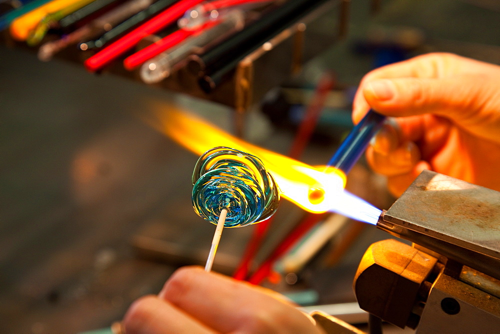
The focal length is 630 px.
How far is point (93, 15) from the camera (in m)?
0.398
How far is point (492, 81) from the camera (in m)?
0.380
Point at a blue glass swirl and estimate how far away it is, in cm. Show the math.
Pixel: (233, 188)
Endpoints: (194, 170), (276, 207)
Apparent size = √((276 - 194)² + (207 - 170)²) = 90 px
Physical size ≈ 4.0 cm
Distance = focal length · physical size / apparent size = 630 · 4.0 / 90 = 28.0 cm
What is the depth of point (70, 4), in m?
0.404
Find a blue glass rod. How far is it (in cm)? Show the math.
Pixel: (356, 142)
Endpoints: (336, 168), (378, 113)
Apparent size = √((378 - 336)² + (168 - 113)²) = 69 px
Physical size ≈ 3.7 cm
Distance = focal length · physical size / apparent size = 630 · 3.7 / 69 = 33.8 cm
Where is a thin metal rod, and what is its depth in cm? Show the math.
Pixel: (216, 240)
Endpoints: (207, 271), (225, 209)
Apparent size = √((225 - 207)² + (271 - 209)²) = 65 px
Physical size ≈ 2.8 cm
Distance = focal length · physical size / apparent size = 630 · 2.8 / 65 = 27.1 cm
